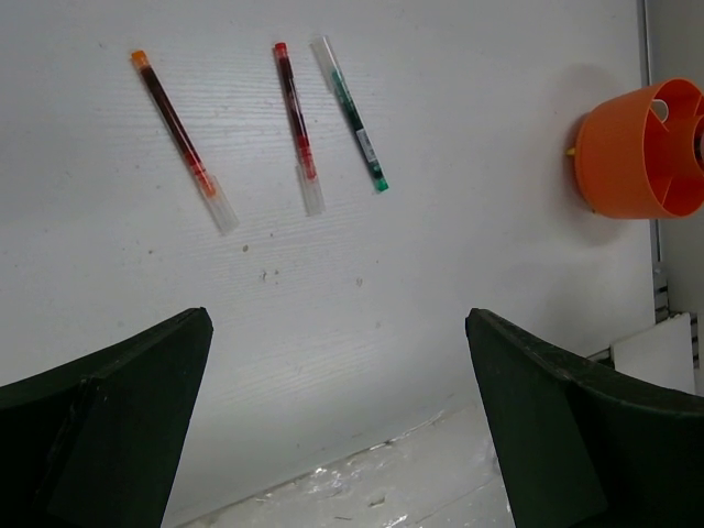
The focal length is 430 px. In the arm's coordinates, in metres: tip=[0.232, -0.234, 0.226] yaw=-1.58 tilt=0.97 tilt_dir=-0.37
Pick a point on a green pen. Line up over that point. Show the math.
Green pen: at (321, 46)
Going straight down, the gripper lands at: (225, 289)
Offset right in the picture: about 0.081 m
Offset up in the picture: about 0.207 m
Picture right, in the arm's axes = (cos(yaw), sin(yaw)) = (cos(-1.58), sin(-1.58)) = (-0.009, -1.000)
Picture up, in the arm's axes = (-sin(yaw), cos(yaw)) = (1.000, -0.009)
Move = offset right * picture right + offset up * picture up = 0.081 * (-0.009, -1.000) + 0.207 * (1.000, -0.009) = (0.206, -0.083) m
Goal = tip + move = (0.232, -0.234) + (0.206, -0.083) = (0.438, -0.317) m
Distance to move = sqrt(0.206^2 + (-0.083)^2) = 0.222 m
Already lined up (within 0.02 m)? 0.222 >= 0.02, so no
